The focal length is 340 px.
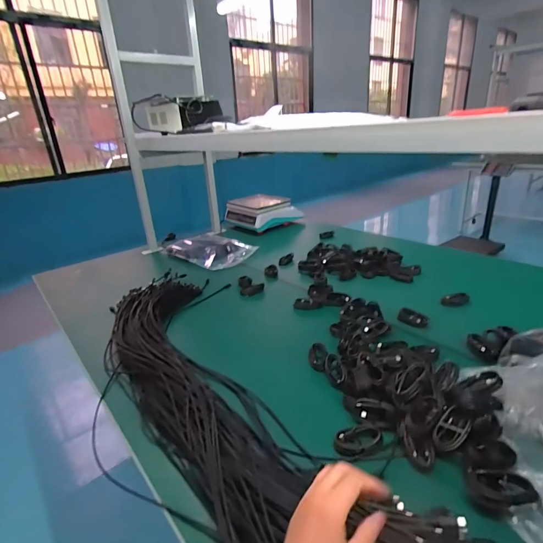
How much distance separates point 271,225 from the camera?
1.584m

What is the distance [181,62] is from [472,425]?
1.441 meters

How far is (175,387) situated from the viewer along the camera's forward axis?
603mm

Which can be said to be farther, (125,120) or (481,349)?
(125,120)

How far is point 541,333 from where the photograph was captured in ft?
2.061

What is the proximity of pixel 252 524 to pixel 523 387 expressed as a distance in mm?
467

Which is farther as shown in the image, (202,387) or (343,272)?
(343,272)

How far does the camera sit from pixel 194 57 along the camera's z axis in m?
1.324

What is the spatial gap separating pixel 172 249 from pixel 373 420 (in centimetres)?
99.0

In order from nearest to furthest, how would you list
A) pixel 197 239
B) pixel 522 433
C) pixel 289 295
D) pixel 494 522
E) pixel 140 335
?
pixel 494 522 → pixel 522 433 → pixel 140 335 → pixel 289 295 → pixel 197 239

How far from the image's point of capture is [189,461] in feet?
1.695

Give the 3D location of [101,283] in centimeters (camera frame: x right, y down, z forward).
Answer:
(-61.3, 4.5, 122.9)

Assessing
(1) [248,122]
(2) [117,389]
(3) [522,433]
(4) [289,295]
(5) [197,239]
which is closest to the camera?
(3) [522,433]

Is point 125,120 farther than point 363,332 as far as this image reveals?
Yes

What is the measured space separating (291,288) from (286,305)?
0.108m

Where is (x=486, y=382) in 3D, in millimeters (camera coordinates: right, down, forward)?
(337, 174, 534)

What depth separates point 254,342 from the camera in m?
0.820

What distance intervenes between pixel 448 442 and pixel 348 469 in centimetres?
24.8

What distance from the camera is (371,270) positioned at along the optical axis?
107.6cm

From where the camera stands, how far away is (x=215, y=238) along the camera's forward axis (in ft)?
4.926

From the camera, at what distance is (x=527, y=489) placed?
0.425 meters

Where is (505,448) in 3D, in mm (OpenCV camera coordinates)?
(329, 248, 479)

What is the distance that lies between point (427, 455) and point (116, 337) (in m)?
0.682
